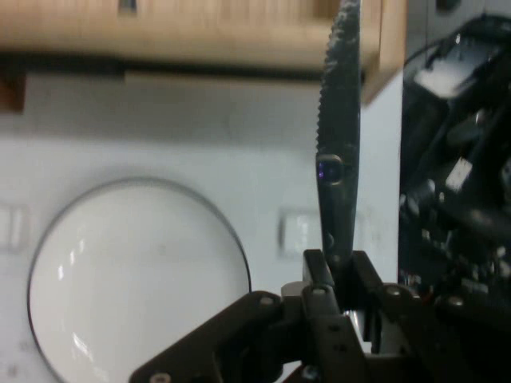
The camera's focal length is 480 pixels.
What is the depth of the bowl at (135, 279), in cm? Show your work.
Real size ~ 18.1 cm
Edge pixels: (39, 350), (211, 203)
Size in pixels = sqrt((211 - 39)**2 + (350 - 203)**2) = 226 px
Depth = focal length * real size / size in pixels = 480 * 18.1 / 226 = 38.4 cm
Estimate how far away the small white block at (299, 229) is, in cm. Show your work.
Real size ~ 4.6 cm
Edge pixels: (299, 207), (299, 257)
Size in pixels = 257 - 207 = 50 px
Depth = focal length * real size / size in pixels = 480 * 4.6 / 50 = 44.2 cm
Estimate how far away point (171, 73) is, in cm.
43.5
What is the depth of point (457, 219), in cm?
75.4
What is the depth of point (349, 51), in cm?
17.5
